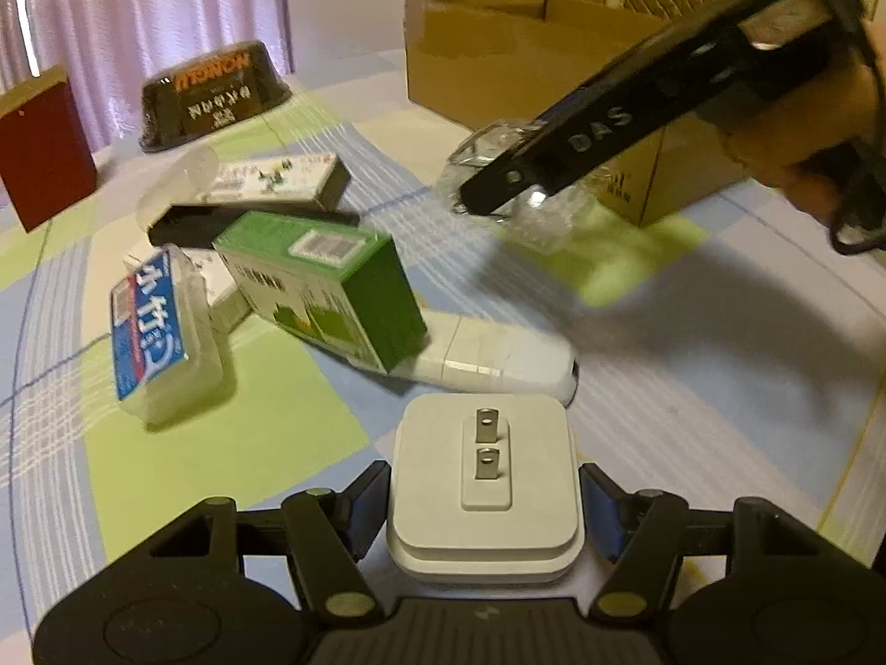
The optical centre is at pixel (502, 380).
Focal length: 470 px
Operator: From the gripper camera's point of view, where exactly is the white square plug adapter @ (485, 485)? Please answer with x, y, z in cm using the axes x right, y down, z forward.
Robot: (-0.1, 3.6, 13.0)
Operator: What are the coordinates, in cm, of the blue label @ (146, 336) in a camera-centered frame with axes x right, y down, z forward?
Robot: (-16.6, -1.1, 18.2)
